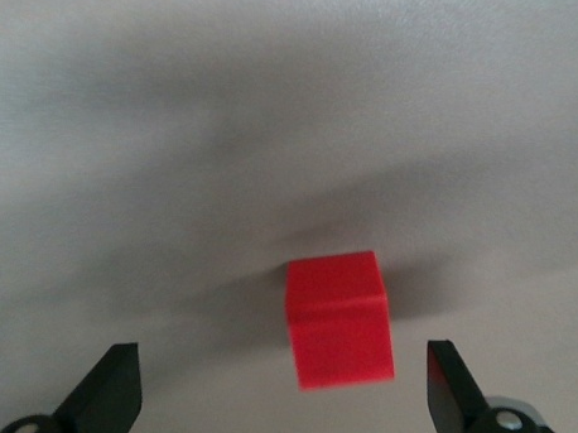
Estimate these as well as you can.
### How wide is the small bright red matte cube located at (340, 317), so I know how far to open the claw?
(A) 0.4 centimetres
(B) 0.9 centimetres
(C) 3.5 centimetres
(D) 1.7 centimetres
C

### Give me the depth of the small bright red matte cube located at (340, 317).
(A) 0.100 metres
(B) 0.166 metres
B

